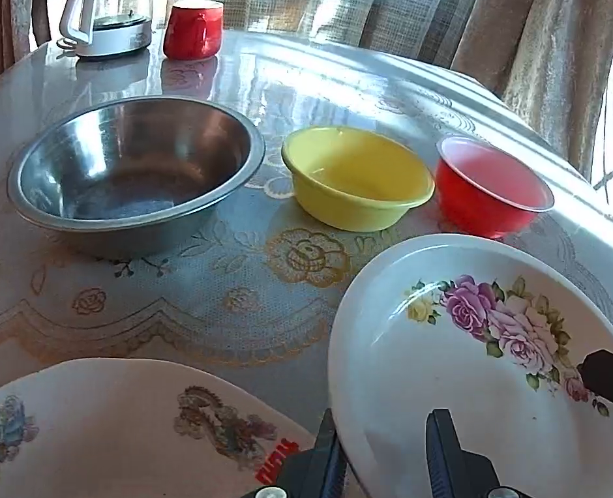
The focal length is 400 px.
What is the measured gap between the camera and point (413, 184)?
1.000 ft

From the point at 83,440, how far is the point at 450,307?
163 millimetres

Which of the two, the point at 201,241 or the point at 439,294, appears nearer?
the point at 439,294

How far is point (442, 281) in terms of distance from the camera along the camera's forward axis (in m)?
0.16

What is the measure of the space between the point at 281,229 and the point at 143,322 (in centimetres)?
11.8

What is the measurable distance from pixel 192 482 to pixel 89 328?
0.356 ft

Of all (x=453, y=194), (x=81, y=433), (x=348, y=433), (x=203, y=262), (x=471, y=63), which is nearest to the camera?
(x=348, y=433)

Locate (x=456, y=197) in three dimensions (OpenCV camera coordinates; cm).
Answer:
(11.9, -4.4, 30.7)

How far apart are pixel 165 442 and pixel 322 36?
111.7cm

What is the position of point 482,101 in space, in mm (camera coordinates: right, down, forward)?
(331, -307, 705)

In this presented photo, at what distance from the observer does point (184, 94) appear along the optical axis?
1.451 feet

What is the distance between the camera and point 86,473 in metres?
0.13

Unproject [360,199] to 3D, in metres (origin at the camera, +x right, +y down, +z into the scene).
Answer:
(0.033, -0.032, 0.253)

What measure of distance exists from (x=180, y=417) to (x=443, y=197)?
271 millimetres

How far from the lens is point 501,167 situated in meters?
0.35

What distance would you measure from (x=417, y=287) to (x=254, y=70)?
0.50 m

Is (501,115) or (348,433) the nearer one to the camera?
(348,433)

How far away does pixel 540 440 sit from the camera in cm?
12.5

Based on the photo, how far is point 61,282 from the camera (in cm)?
21.5

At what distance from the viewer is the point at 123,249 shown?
8.65 inches

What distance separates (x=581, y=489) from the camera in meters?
0.11

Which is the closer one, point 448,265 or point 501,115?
point 448,265

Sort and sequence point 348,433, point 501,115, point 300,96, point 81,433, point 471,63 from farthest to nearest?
point 471,63 > point 501,115 > point 300,96 > point 81,433 > point 348,433
